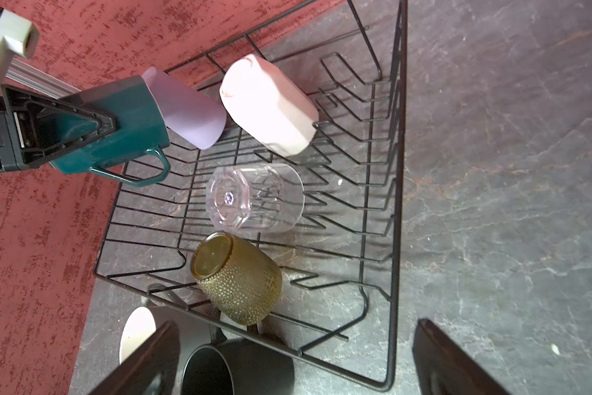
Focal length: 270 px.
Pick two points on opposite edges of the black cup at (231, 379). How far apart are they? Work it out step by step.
Actual size ≈ 12.2 cm
Opposite edges: (182, 379), (294, 379)
Size in the image = 294 - 182 = 112 px
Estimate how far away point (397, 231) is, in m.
0.18
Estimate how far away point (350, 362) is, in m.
0.28
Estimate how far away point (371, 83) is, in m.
0.35
